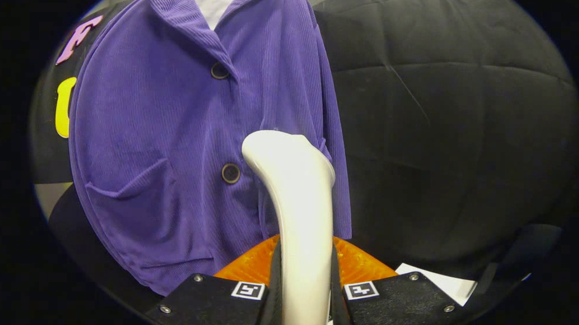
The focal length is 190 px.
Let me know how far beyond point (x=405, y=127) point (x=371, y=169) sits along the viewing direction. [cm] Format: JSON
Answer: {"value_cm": 12.8}
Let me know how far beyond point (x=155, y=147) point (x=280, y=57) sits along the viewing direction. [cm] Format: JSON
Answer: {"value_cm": 4.9}
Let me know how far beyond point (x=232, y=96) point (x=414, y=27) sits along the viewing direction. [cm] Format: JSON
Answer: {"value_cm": 17.9}
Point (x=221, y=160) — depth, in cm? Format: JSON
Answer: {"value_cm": 18.2}
